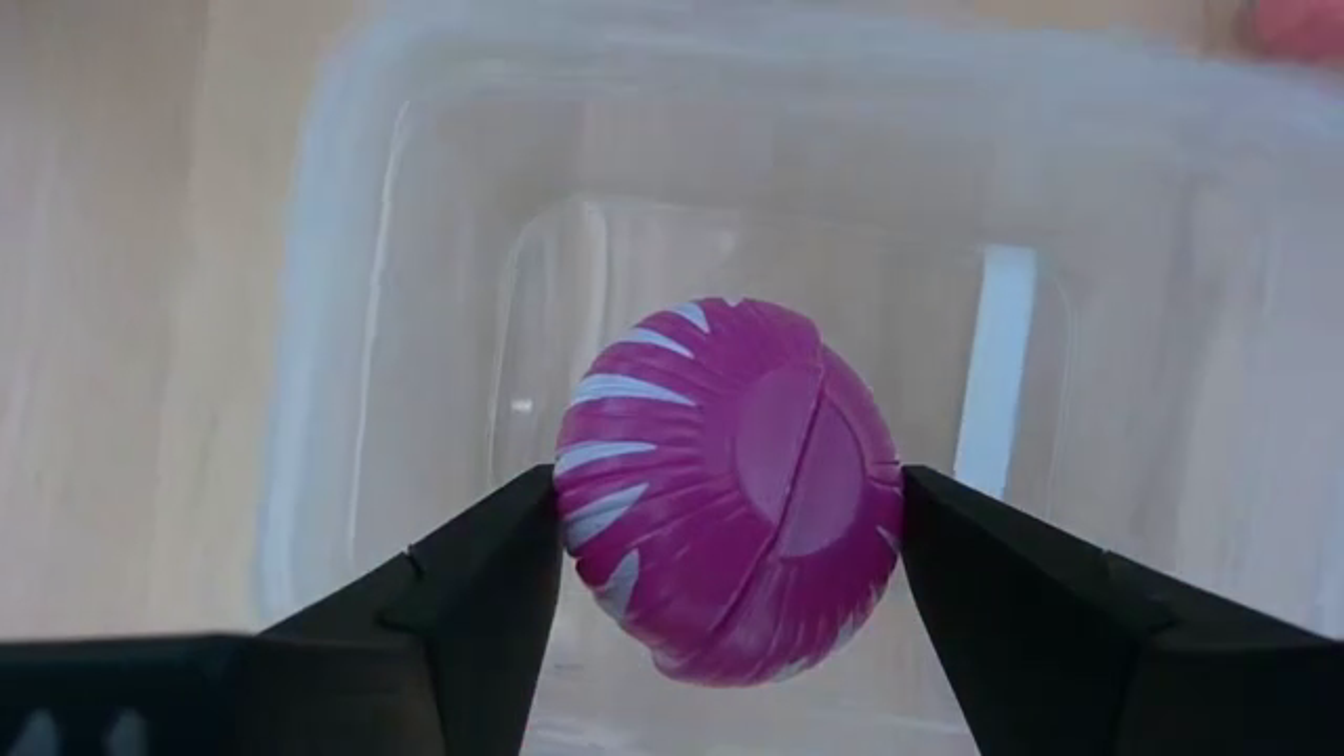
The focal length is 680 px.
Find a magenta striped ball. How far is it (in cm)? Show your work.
Pixel: (729, 469)
Opposite edges: (618, 342), (842, 641)
Apparent span = √((842 − 618)² + (641 − 342)²) = 374 px
Real span ≈ 5.1 cm
Distance from the camera = focal length × real span ÷ apparent span = 680 × 5.1 ÷ 374 = 9.3 cm
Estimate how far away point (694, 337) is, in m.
0.10
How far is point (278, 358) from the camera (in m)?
0.16
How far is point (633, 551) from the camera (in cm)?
8.6
